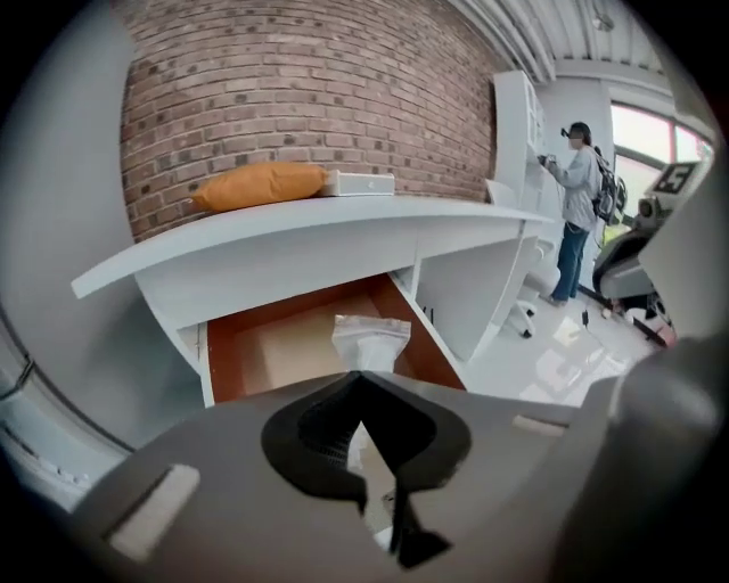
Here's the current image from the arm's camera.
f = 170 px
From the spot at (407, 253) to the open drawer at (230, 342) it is 0.31m.
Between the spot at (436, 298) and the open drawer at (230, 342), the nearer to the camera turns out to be the open drawer at (230, 342).
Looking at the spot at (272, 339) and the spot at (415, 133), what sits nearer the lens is the spot at (272, 339).
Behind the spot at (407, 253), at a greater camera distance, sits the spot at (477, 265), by 0.40m.
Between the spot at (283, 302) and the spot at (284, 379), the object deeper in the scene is the spot at (283, 302).
